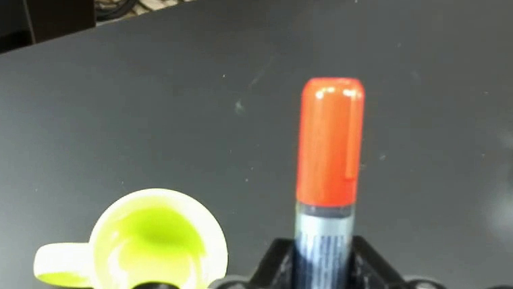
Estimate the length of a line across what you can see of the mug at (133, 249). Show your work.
True span: about 12.2 cm
Edges: (33, 266), (223, 235)
Apparent span = sqrt((223 - 33)^2 + (266 - 235)^2) = 193 px
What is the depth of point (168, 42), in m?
0.464
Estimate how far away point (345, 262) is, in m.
0.153
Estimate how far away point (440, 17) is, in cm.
55.3
